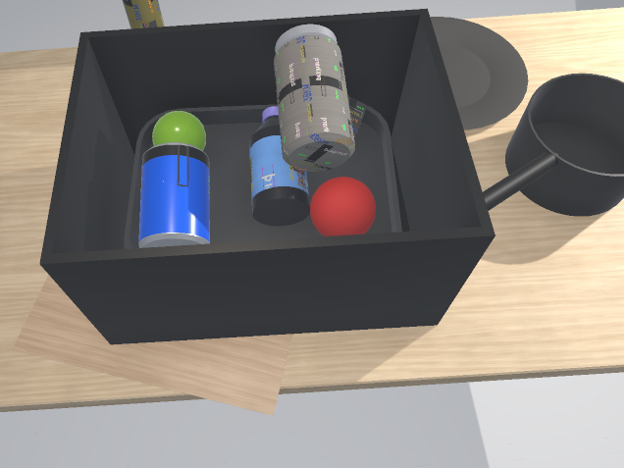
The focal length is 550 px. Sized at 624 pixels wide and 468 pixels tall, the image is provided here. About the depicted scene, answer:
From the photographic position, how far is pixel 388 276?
54.9 cm

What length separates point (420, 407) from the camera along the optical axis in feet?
5.06

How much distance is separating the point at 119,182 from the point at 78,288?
226 mm

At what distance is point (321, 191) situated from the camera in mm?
593

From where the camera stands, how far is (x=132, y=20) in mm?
828

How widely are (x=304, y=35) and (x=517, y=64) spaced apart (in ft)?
1.49

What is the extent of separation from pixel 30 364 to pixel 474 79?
0.76 meters

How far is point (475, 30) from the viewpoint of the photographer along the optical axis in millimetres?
931

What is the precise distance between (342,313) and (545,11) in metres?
2.22

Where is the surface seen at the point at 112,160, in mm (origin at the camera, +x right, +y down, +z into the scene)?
(-253, -93, 677)

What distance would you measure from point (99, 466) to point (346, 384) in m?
1.08

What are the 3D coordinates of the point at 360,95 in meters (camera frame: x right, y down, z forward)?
(0.064, -0.184, 0.739)

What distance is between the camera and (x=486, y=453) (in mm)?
1491

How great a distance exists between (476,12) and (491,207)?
2.00 m

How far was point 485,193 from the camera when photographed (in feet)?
2.11

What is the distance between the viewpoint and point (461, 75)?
2.927 ft

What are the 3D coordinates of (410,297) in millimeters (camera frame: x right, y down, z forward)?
(105, 68, 602)

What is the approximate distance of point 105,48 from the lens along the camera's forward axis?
625mm
